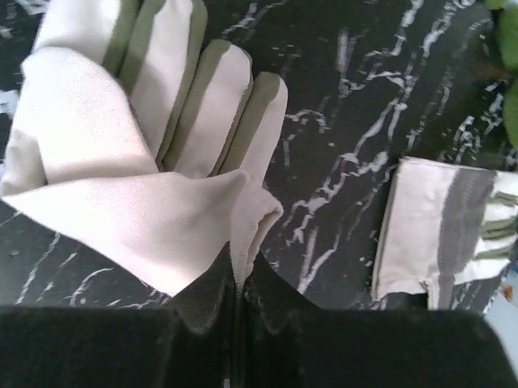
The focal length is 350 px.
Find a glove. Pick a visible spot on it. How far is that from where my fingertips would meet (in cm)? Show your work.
Where the fingertips would meet: at (242, 248), depth ≈ 14.9 cm
Glove: at (142, 144), depth ≈ 13.9 cm
Ahead = object depth - fingertip depth = 13.9 - 14.9 = -1.0 cm
Right of the fingertips ≈ -3.9 cm
Down from the fingertips ≈ -4.3 cm
Straight-line distance = sqrt(ahead^2 + right^2 + down^2) = sqrt((-1.0)^2 + (-3.9)^2 + (-4.3)^2) = 5.9 cm
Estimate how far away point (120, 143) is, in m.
0.136
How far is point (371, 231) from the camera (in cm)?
30.7
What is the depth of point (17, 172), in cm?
13.6
